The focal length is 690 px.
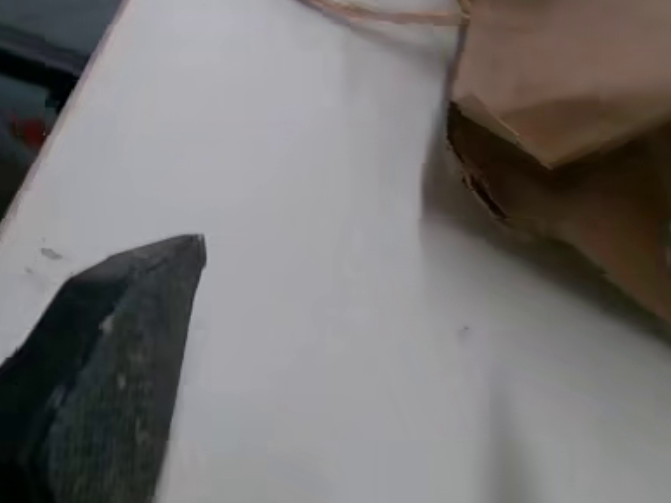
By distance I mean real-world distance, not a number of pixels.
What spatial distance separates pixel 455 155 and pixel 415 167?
0.012 metres

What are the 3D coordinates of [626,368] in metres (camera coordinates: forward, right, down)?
(0.170, 0.073, 0.029)

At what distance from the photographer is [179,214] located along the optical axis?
5.99 inches

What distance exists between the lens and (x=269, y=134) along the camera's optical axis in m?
0.169

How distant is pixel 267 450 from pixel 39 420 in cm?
7.7

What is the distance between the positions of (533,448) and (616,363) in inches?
1.36

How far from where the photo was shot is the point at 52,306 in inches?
3.00

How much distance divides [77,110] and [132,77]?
0.017 metres

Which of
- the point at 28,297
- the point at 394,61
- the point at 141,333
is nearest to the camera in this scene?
the point at 141,333

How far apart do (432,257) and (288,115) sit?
5.1 centimetres

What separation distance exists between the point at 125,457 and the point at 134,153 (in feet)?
0.307

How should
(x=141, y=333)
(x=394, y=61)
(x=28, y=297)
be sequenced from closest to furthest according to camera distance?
(x=141, y=333)
(x=28, y=297)
(x=394, y=61)

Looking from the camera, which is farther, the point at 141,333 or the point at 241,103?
the point at 241,103

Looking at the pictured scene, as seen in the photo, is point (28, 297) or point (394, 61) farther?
point (394, 61)

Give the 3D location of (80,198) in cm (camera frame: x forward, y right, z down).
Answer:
(14.6, -5.4, -1.1)

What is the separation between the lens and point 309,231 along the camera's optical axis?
16.0 cm

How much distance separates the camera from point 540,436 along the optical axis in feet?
0.511

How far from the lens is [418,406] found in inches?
5.90

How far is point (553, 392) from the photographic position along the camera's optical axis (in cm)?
16.2

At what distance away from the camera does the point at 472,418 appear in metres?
0.153

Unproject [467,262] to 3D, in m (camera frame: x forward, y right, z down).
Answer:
(0.171, 0.033, 0.003)

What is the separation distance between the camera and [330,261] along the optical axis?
15.9 centimetres

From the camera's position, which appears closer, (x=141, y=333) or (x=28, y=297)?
(x=141, y=333)
